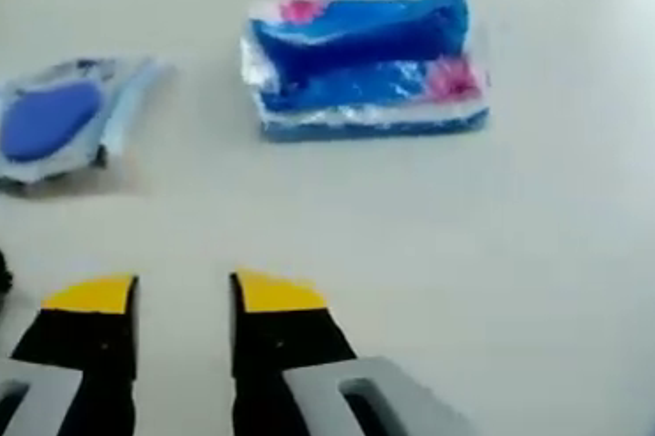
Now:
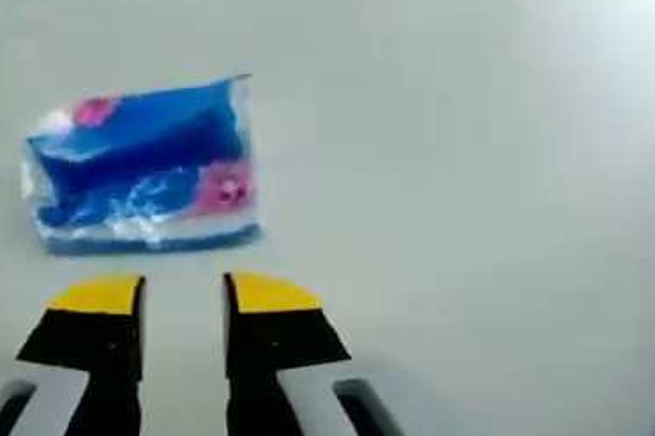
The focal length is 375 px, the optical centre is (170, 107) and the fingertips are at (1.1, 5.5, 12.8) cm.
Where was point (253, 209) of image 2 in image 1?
[481, 100]
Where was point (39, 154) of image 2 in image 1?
[263, 36]
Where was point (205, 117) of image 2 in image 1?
[440, 12]
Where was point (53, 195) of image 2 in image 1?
[275, 80]
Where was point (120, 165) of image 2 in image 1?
[346, 53]
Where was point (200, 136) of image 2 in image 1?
[432, 30]
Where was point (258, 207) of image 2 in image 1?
[486, 98]
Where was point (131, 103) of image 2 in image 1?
[345, 4]
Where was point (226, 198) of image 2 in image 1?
[455, 89]
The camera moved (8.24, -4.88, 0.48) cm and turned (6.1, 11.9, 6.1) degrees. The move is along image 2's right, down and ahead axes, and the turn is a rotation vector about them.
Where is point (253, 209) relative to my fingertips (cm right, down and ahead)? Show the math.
Same point in image 1: (481, 100)
Lens distortion: too large to triangulate
Depth by eye ≈ 16.8 cm
Right of the camera ≈ 3.9 cm
Down from the camera ≈ 4.8 cm
Offset = (right, down, depth) - fingertips = (3.9, 4.8, 16.8) - (1.1, 5.5, 12.8) = (2.8, -0.7, 4.0) cm
Is that point where the fingertips would close? no
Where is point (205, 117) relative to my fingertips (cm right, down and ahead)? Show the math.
Same point in image 1: (440, 12)
Lens distortion: too large to triangulate
Depth by eye ≈ 17.9 cm
Right of the camera = (x - centre x) * depth / focal length = (205 - 170) * 17.9 / 375 = 1.7 cm
Down from the camera = (y - centre y) * depth / focal length = (117 - 107) * 17.9 / 375 = 0.5 cm
Offset = (right, down, depth) - fingertips = (1.7, 0.5, 17.9) - (1.1, 5.5, 12.8) = (0.6, -5.0, 5.1) cm
Is that point where the fingertips would close? no
